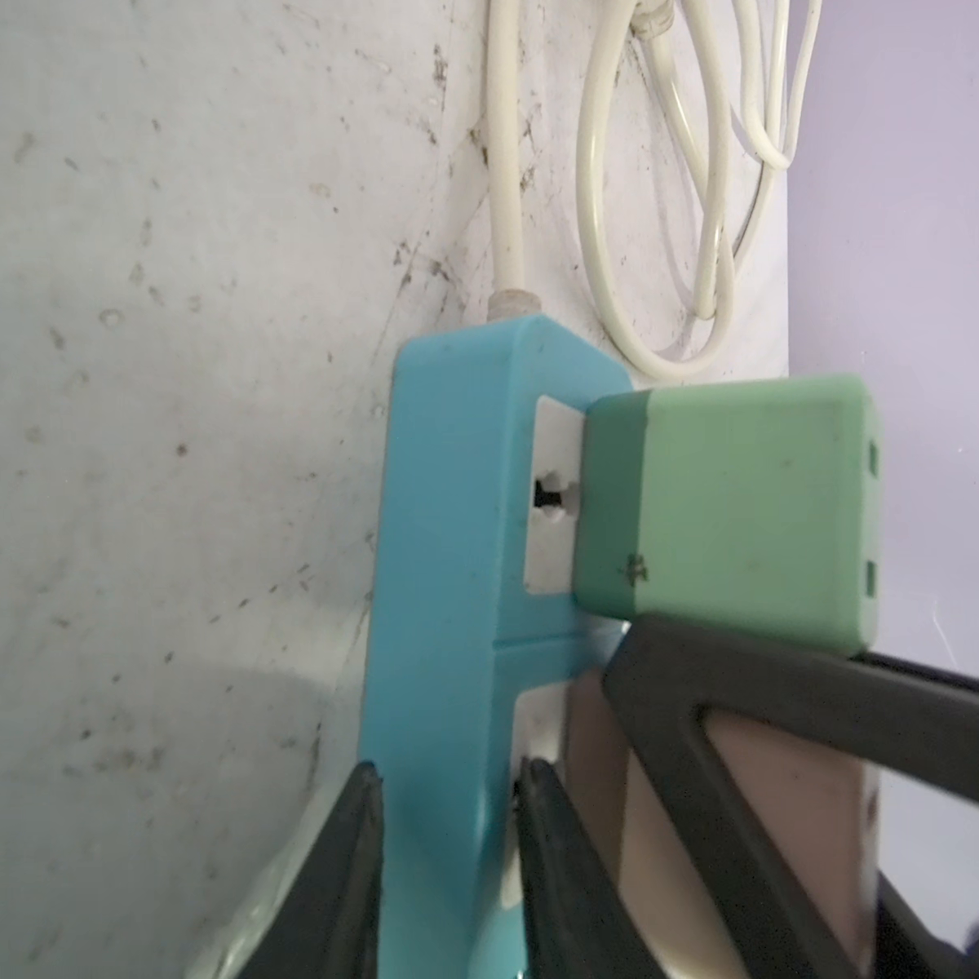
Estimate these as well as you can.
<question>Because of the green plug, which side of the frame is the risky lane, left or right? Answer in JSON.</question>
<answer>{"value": "right"}</answer>
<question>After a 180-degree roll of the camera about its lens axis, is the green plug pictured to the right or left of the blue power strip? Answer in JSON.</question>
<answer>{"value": "left"}</answer>
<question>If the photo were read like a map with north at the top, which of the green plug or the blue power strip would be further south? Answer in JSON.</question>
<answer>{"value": "the blue power strip"}</answer>
